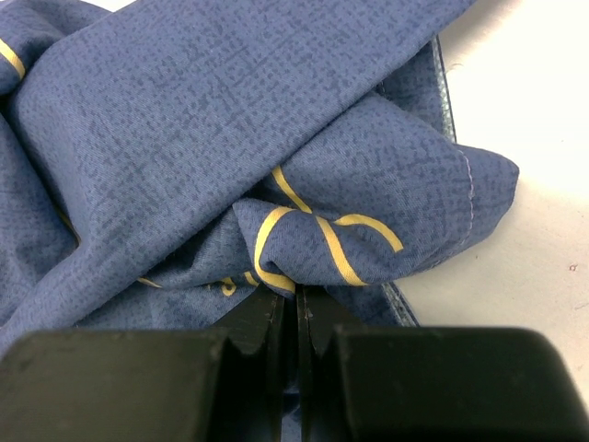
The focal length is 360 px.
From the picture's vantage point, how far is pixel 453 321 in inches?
5.00

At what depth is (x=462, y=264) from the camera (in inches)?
4.93

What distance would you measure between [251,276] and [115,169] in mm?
62

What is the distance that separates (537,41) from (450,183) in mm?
57

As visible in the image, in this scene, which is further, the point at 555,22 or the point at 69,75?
the point at 69,75

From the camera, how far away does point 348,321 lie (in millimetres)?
84

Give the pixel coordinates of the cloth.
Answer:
(230, 138)

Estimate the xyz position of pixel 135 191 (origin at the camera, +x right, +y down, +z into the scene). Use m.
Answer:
(-0.055, -0.010, 0.128)

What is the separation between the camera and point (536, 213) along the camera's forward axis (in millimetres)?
118

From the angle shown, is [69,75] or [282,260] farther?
[69,75]

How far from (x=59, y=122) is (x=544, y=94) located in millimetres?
171

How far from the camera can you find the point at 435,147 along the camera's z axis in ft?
0.372

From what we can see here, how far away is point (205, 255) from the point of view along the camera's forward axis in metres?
0.130

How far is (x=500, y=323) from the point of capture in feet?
0.401

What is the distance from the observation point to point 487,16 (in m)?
0.121

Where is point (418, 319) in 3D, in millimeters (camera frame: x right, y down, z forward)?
(46, 36, 131)

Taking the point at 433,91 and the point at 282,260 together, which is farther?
the point at 433,91
